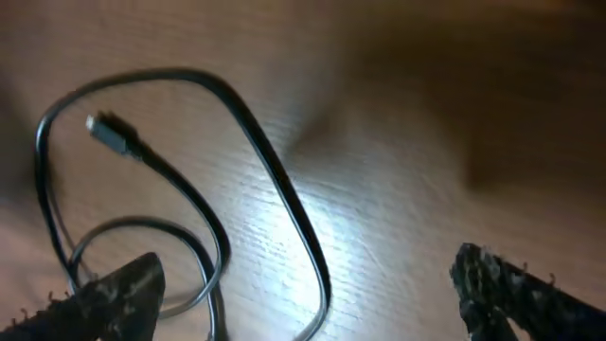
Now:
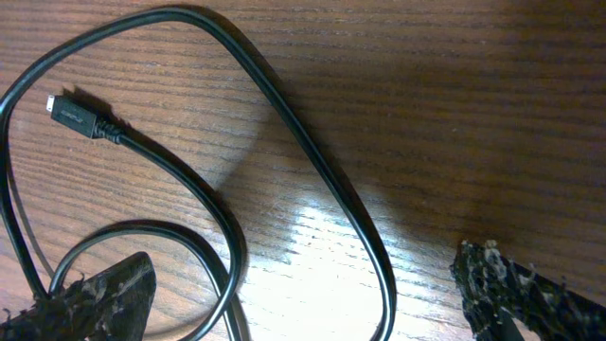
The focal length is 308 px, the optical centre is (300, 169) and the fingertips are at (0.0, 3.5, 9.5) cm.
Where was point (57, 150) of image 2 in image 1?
[90, 156]
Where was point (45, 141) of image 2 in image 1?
[81, 148]
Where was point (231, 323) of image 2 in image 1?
[212, 302]
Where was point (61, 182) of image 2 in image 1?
[89, 179]
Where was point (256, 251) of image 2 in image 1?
[236, 252]
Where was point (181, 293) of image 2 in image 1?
[177, 275]
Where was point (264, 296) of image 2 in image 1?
[239, 285]
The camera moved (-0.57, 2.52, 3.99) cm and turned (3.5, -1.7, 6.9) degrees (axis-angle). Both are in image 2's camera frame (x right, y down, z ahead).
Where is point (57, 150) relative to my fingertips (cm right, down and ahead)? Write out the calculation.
Match in image 1: (90, 156)
Lens distortion: small
With the camera's turn undone = (90, 156) rotated by (-3.5, 1.7, -6.9) degrees = (104, 199)
Disparity in y = 199 - 150 = 49 px
Pixels from centre = 199 - 169 = 30 px
Depth = (focal length * move down - pixels from centre * move ahead) / disparity = (308 * 2.52 - 30 * 3.99) / 49 = (776.16 - 119.7) / 49 = 656.46 / 49 = 13.4 cm
Right of the camera = (x - centre x) * depth / focal length = (57 - 300) * 13.4 / 308 = -10.6 cm
Down from the camera = (y - centre y) * depth / focal length = (150 - 169) * 13.4 / 308 = -0.8 cm
Offset = (right, down, depth) - fingertips = (-10.6, -0.8, 13.4) - (0.0, 3.5, 9.5) = (-10.6, -4.3, 3.9) cm
Would the fingertips close on that exact spot? no
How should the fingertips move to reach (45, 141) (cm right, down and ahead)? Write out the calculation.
Match in image 1: (81, 148)
Lens distortion: small
With the camera's turn undone = (81, 148) rotated by (-3.5, 1.7, -6.9) degrees = (95, 192)
Disparity in y = 192 - 141 = 51 px
Pixels from centre = 192 - 169 = 23 px
Depth = (focal length * move down - pixels from centre * move ahead) / disparity = (308 * 2.52 - 23 * 3.99) / 51 = (776.16 - 91.77) / 51 = 684.39 / 51 = 13.4 cm
Right of the camera = (x - centre x) * depth / focal length = (45 - 300) * 13.4 / 308 = -11.1 cm
Down from the camera = (y - centre y) * depth / focal length = (141 - 169) * 13.4 / 308 = -1.2 cm
Offset = (right, down, depth) - fingertips = (-11.1, -1.2, 13.4) - (0.0, 3.5, 9.5) = (-11.1, -4.7, 3.9) cm
Would the fingertips close on that exact spot? no
